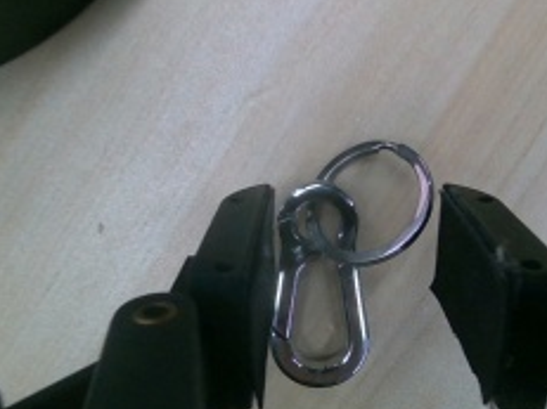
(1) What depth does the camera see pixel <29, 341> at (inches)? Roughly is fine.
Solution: I'd say 5 in.
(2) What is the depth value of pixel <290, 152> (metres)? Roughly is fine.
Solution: Its depth is about 0.12 m.
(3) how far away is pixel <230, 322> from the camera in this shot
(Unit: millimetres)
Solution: 73 mm from the camera.
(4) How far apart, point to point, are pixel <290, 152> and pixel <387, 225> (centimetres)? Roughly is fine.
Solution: approx 3 cm
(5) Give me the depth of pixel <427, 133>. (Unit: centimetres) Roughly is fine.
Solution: 12 cm, roughly.
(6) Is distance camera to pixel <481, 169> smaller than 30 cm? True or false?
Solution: True
